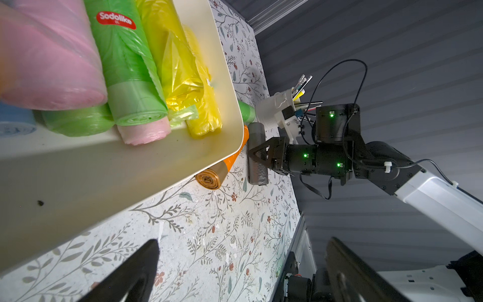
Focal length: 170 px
Question: Which side of the photo, top or bottom, should a crop start from so that the grey roll at (257, 170) disappears before the yellow roll at (207, 124)?
Answer: Bottom

Question: Would cropping away the left half of this picture keep the part of the storage box at (91, 175) in view?
Answer: No

Question: If the lens is focused on the yellow roll at (207, 124), should I tell the photographer to turn the focus nearer or farther to sharpen the grey roll at (257, 170)?
Answer: Farther

Question: Suppose the image is cut down the middle and the two halves trade places. Would the part of the storage box at (91, 175) then sit in the left-hand half?
Answer: No

Question: If the photo is rotated 90 degrees clockwise, which ends up farther right: the yellow roll at (207, 124) or the grey roll at (257, 170)?
Answer: The yellow roll

